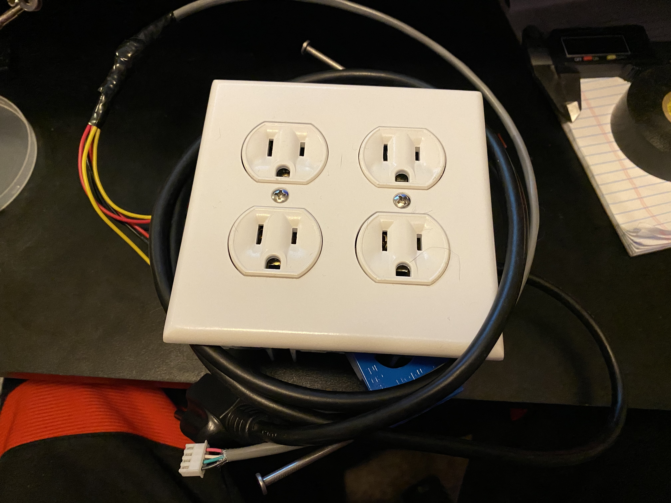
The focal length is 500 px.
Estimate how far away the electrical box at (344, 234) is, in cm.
19.7
